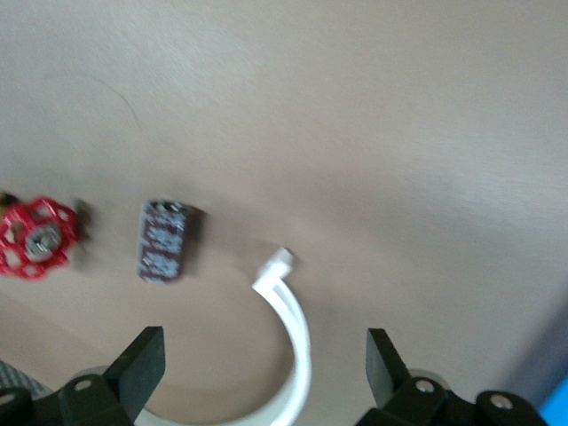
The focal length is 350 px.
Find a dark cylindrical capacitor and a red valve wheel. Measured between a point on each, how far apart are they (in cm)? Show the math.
Dark cylindrical capacitor: pixel (166, 240), depth: about 20.4 cm
Red valve wheel: pixel (35, 238), depth: about 19.7 cm
Difference in the image plane: about 7.4 cm
Depth difference = 20.4 - 19.7 = 0.7 cm
Total distance = sqrt(difference in the image plane^2 + depth difference^2) = sqrt(7.4^2 + 0.7^2) = 7.4 cm
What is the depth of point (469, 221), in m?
0.225
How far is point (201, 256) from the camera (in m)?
0.236
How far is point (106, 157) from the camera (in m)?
0.221
